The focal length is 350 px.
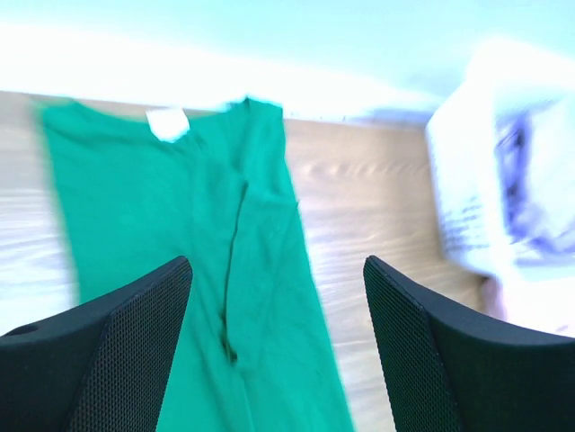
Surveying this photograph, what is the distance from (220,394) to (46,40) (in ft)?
1.083

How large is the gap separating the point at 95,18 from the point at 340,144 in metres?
0.258

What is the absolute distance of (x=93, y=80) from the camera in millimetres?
301

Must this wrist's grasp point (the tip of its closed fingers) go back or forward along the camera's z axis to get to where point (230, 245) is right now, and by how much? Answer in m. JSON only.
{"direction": "forward", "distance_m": 0.183}

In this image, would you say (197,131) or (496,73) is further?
(496,73)

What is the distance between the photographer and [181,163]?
324mm

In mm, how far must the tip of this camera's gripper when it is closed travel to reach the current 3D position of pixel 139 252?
192

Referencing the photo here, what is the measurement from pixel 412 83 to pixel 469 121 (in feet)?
0.260

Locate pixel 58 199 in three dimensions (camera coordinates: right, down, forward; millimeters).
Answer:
(-185, -17, 278)

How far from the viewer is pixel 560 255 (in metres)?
0.481

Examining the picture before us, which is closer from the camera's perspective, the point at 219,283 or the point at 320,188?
the point at 219,283

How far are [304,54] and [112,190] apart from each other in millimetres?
219

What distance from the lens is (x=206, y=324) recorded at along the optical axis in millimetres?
312

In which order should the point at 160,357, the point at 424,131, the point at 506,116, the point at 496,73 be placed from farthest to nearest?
the point at 506,116 → the point at 424,131 → the point at 496,73 → the point at 160,357

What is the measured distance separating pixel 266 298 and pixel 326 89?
243 millimetres

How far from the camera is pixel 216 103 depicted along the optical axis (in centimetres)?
34.7

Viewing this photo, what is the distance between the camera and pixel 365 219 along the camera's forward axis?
0.405 meters

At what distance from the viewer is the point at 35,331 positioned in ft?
0.236

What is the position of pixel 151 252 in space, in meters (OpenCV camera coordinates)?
(-0.119, 0.027, 0.301)

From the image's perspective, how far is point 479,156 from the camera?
38.1 centimetres

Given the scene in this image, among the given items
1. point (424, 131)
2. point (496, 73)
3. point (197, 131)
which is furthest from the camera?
point (424, 131)

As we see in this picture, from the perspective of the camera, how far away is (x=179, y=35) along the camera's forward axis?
300 mm

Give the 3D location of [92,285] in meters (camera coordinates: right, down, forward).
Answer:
(-0.158, 0.052, 0.279)

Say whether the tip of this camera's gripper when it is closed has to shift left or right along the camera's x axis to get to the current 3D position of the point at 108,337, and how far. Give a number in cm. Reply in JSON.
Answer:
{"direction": "left", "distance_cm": 3.7}

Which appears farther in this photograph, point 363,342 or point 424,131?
point 424,131

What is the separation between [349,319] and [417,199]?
0.581 feet

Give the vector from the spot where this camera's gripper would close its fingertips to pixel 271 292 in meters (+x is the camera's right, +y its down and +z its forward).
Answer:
(-0.012, 0.053, 0.193)
